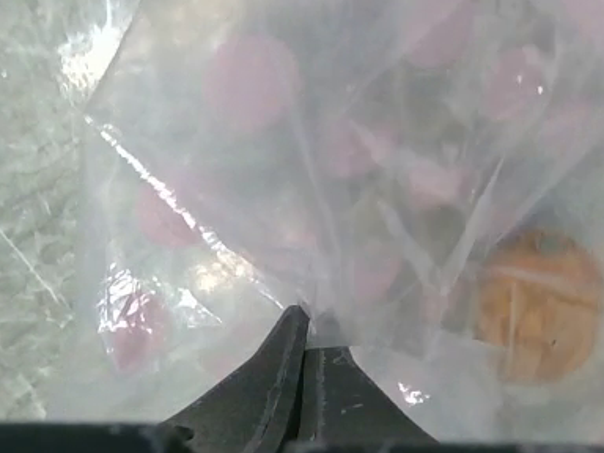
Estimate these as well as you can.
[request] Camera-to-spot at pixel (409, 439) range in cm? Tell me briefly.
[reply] Roughly 7.4 centimeters.
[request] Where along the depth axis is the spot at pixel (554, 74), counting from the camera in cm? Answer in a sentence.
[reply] Its depth is about 26.2 centimeters.
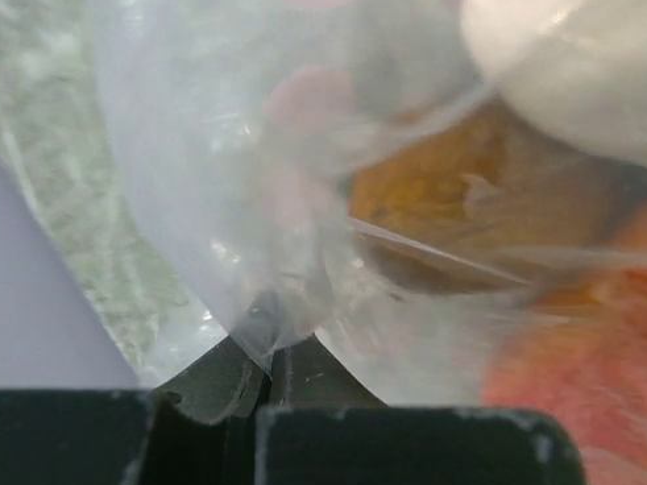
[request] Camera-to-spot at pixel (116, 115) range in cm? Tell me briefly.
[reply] Roughly 23.9 centimeters.
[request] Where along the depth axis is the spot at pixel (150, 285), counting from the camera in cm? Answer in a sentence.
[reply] Its depth is about 29.2 centimeters.
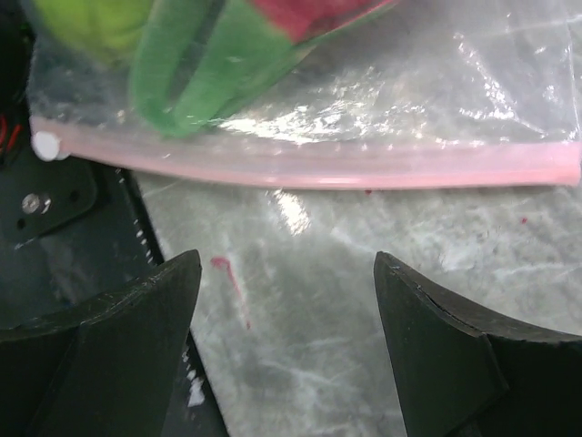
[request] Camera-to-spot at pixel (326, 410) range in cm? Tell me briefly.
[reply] Roughly 17.3 centimeters.
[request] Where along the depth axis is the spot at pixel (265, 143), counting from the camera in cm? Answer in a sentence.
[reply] Its depth is about 18.1 centimeters.
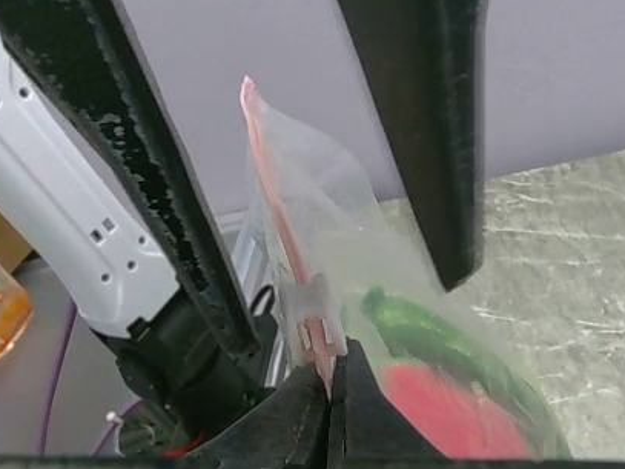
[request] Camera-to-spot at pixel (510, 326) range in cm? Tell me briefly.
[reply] Roughly 47.7 centimeters.
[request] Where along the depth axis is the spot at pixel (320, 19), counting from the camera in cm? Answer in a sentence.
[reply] Its depth is about 59.5 centimeters.
